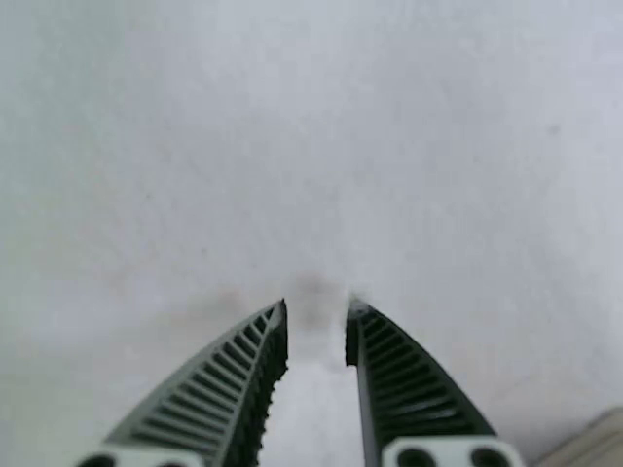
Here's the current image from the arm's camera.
How far does the camera sit from the surface at (164,355) (millimetres)? Digits only. 137
How far does the camera sit from the surface at (348,138) (millimetres)? Digits only. 133
How far does the camera sit from the surface at (557,379) (millimetres)? Digits only. 145
How far does the camera sit from the surface at (56,364) (millimetres)? Digits only. 136
